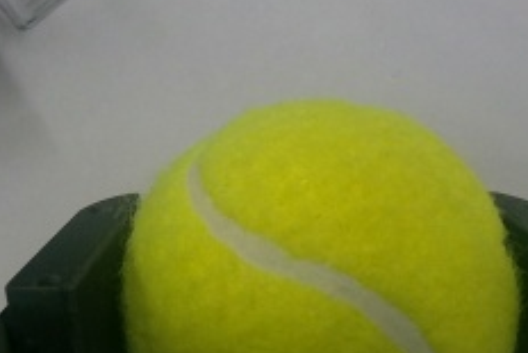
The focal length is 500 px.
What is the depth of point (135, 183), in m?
0.212
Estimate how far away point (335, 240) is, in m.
0.066
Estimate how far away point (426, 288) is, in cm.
6.7
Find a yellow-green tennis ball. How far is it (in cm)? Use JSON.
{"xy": [322, 290], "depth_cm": 6.5}
